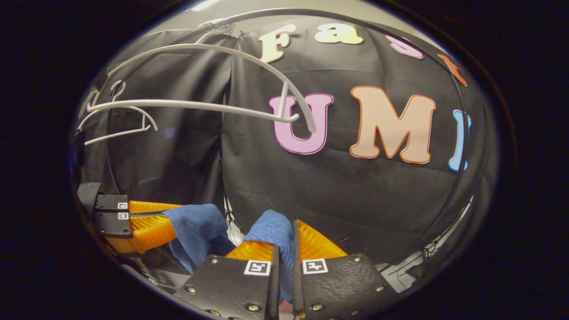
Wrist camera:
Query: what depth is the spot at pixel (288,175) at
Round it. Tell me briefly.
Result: 0.61 m or so.
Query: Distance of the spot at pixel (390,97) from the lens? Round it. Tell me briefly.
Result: About 0.35 m.
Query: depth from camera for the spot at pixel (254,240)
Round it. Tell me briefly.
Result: Its depth is about 0.10 m.
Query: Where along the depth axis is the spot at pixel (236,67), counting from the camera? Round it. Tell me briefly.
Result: The spot at pixel (236,67) sits about 0.64 m away.
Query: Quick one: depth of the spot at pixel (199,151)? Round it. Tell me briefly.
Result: I'd estimate 0.62 m.
